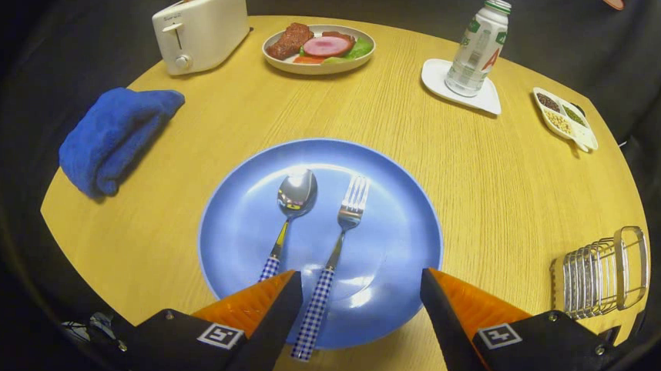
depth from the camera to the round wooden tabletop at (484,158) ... 27.5 cm
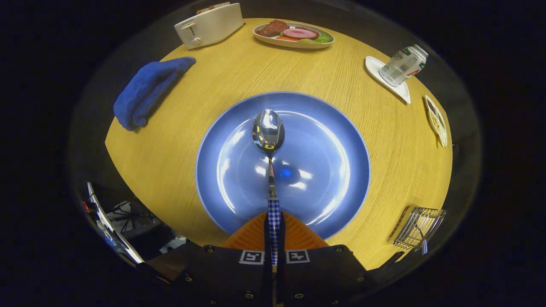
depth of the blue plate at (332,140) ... 16.6 cm
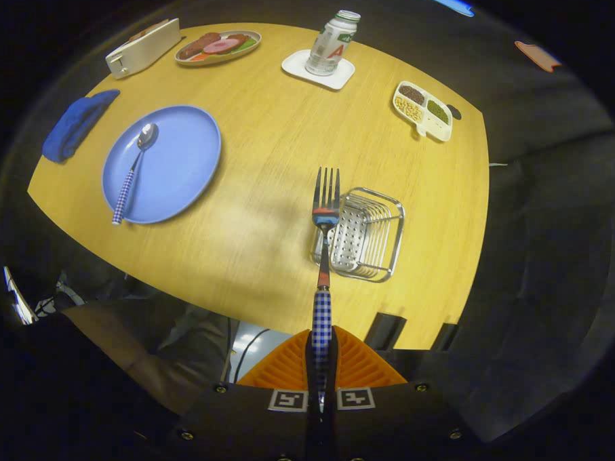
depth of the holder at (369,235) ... 32.6 cm
